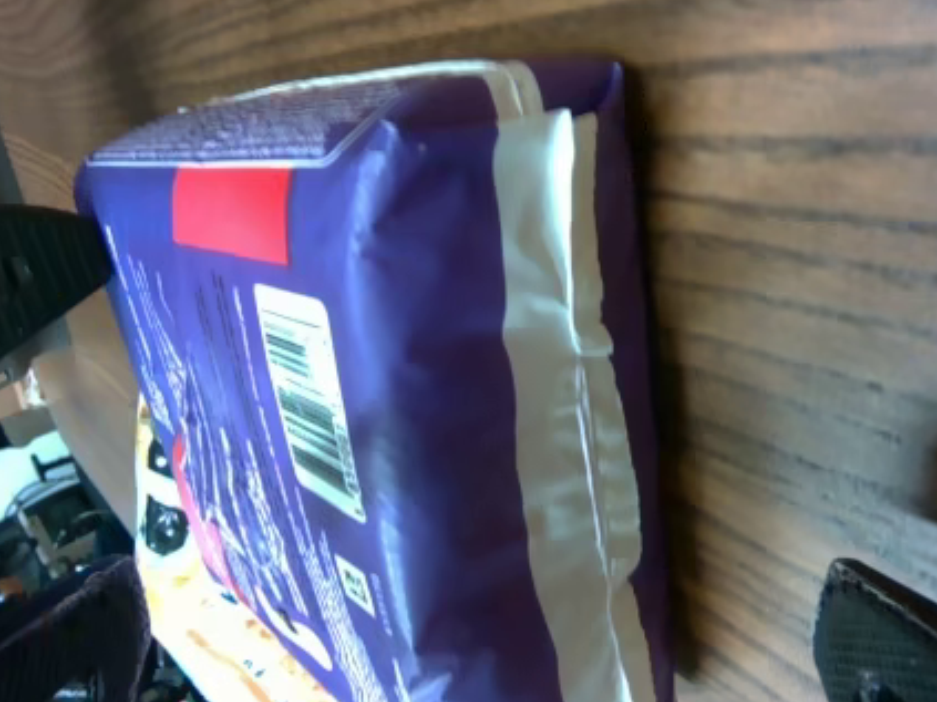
Operator: gripper has to go left to reach the package at (377, 293)?
Options: No | Yes
Robot: Yes
Operator: whats the distance to the barcode at (293, 313) from the gripper fingers
Options: 8 cm | 15 cm | 2 cm | 5 cm
Robot: 5 cm
Operator: Operator here: in the gripper camera, should I jog up or down to aim at the package at (377, 293)?
Options: down | up
Robot: up
